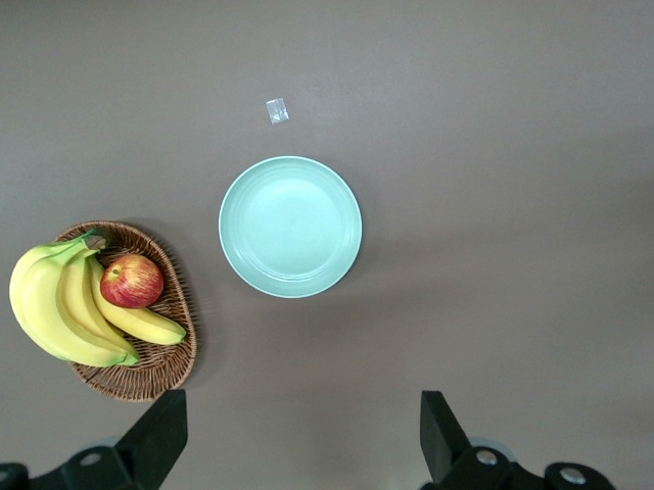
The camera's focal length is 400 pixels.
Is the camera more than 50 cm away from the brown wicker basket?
yep
